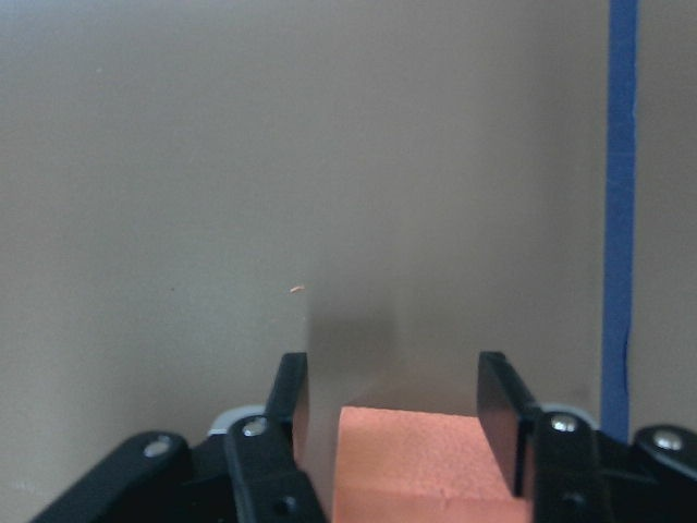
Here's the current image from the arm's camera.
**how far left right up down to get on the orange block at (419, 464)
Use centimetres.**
right: 0.5cm and down: 0.8cm

